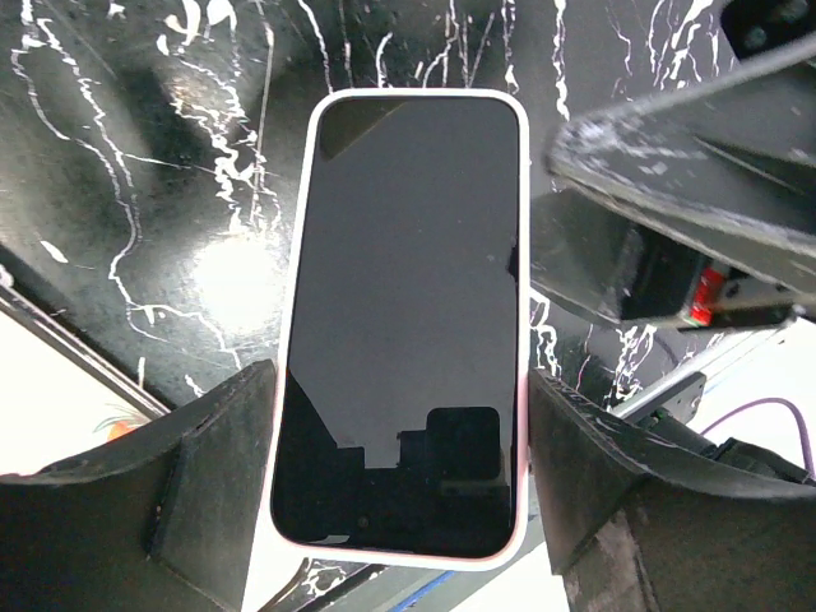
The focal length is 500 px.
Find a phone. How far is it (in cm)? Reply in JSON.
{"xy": [400, 439], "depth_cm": 14.1}
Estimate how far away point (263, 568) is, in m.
0.29
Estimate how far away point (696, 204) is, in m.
0.12
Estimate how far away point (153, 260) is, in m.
0.20
